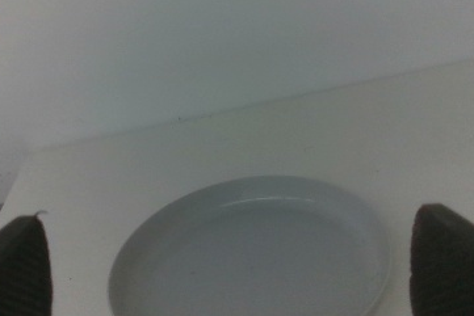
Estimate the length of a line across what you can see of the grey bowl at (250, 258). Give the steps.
Actual size ≈ 18.9 cm
Opposite edges: (117, 256), (389, 256)
Size in the image = 389 - 117 = 272 px
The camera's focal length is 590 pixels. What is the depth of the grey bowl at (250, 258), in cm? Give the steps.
Distance from the camera = focal length · actual size / size in the image = 590 · 18.9 / 272 = 41.0 cm
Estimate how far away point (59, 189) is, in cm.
57.5
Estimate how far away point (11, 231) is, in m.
0.108
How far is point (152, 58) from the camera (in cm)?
62.8
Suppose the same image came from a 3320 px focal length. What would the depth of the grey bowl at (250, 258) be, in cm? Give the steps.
Distance from the camera = focal length · actual size / size in the image = 3320 · 18.9 / 272 = 230.7 cm
